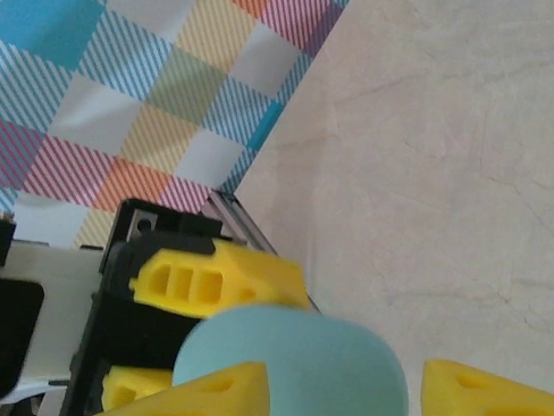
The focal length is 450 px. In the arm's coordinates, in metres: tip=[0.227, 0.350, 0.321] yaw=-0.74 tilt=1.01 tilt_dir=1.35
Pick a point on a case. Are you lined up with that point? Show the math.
Case: at (309, 397)
Going straight down, the gripper lands at: (400, 383)
Gap right in the picture ≈ -0.014 m
Gap up in the picture ≈ -0.003 m
Picture right, in the arm's axes = (cos(yaw), sin(yaw)) = (cos(-0.74), sin(-0.74)) = (0.738, -0.674)
Picture up, in the arm's axes = (-sin(yaw), cos(yaw)) = (0.674, 0.738)
Move = gap right × picture right + gap up × picture up = -0.014 × (0.738, -0.674) + (-0.003) × (0.674, 0.738) = (-0.012, 0.007) m
Goal = tip + move = (0.227, 0.350) + (-0.012, 0.007) = (0.215, 0.357) m
Length of the move = √((-0.012)² + 0.007²) = 0.014 m
Lined up (within 0.02 m)? 0.014 < 0.02, so yes
